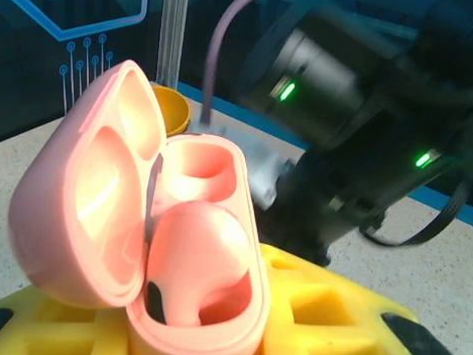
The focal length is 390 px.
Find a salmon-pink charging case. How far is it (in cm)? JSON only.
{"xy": [58, 205], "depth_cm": 4.4}
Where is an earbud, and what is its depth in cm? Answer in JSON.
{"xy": [200, 251], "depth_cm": 5.3}
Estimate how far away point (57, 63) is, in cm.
67.5
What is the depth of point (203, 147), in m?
0.095
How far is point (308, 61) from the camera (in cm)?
19.4
